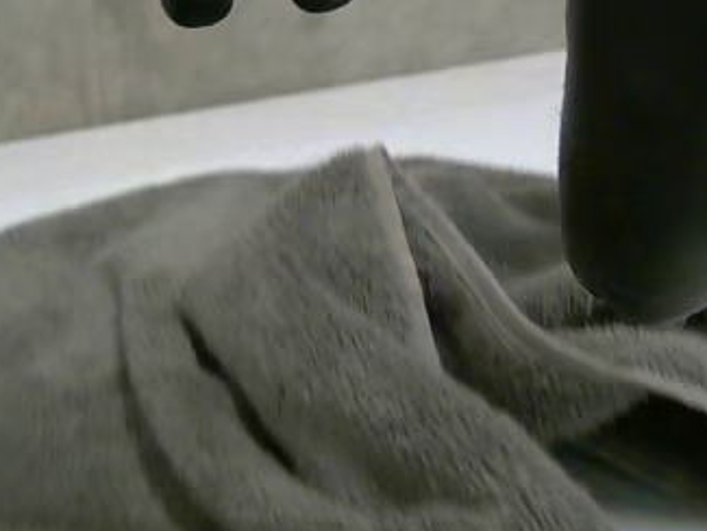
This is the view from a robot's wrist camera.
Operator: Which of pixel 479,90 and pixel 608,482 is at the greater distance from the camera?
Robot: Pixel 479,90.
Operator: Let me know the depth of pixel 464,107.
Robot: 0.739 metres.
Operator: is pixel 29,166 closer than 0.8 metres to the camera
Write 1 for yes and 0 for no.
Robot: 1
